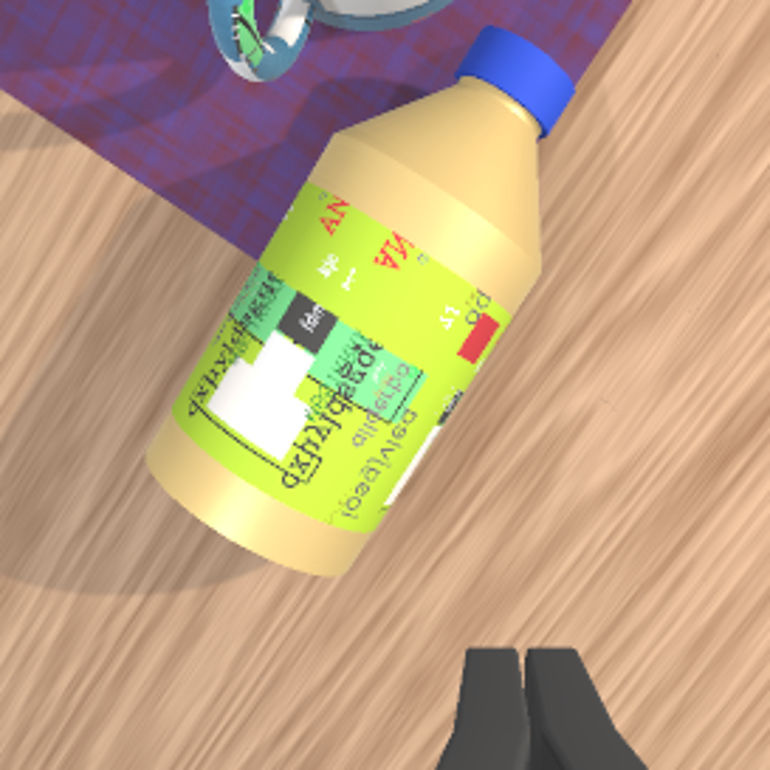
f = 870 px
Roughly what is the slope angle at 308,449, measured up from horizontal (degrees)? 11°
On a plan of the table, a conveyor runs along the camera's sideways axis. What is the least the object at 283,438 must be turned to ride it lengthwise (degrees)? 58°
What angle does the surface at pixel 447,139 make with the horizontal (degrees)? 38°
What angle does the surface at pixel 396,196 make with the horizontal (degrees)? 14°
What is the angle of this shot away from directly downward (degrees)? 5°
